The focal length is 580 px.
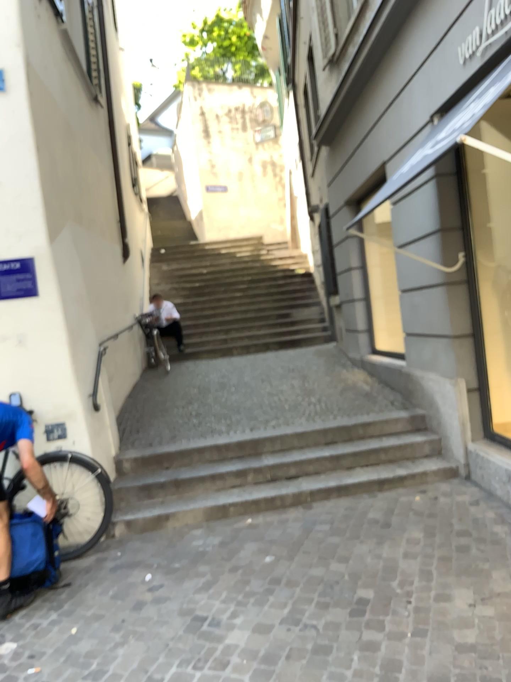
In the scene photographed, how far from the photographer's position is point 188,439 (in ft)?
16.0

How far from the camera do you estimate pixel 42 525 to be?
340cm

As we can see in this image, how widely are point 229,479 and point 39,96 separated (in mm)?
3294

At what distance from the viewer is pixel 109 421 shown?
477 centimetres

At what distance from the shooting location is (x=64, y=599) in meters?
3.27

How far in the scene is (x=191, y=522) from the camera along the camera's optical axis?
419 cm

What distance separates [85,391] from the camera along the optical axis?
14.3ft

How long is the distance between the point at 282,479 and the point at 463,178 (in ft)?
8.74

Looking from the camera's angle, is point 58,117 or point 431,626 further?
point 58,117

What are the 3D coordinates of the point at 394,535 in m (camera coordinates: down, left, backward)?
(1.21, -0.85, -3.57)

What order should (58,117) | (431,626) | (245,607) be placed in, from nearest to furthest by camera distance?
(431,626)
(245,607)
(58,117)

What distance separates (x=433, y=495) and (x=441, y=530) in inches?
23.1

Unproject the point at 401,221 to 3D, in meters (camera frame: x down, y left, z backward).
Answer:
(-0.93, -1.15, -4.56)

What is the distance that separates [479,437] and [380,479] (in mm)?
798

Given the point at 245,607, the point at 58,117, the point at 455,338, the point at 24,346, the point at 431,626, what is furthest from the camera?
the point at 58,117

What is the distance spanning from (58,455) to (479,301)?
3.20 metres

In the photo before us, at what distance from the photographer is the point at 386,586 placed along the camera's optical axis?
2.97 metres

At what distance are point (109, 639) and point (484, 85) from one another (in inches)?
133

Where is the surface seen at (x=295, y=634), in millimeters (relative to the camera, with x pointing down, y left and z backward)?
(1354, -179, -2658)

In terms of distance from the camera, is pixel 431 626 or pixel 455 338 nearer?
pixel 431 626

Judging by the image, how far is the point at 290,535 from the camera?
3766 mm

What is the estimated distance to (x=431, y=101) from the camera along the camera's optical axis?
407 centimetres
